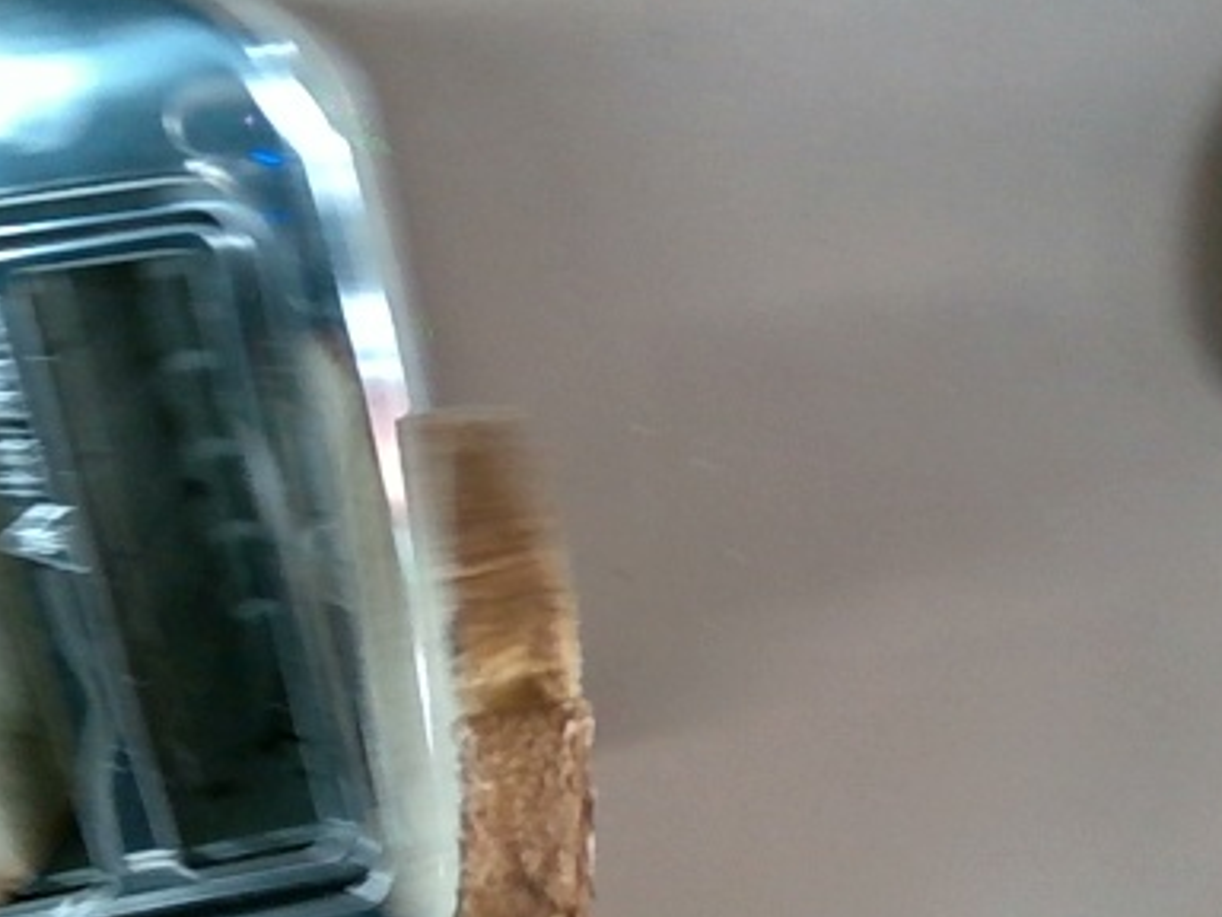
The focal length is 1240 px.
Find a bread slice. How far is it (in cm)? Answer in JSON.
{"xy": [513, 768], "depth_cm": 13.7}
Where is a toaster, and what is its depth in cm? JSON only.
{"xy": [23, 479], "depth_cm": 24.2}
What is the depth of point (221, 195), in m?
0.227
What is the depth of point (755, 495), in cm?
46.8
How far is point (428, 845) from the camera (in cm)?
28.9
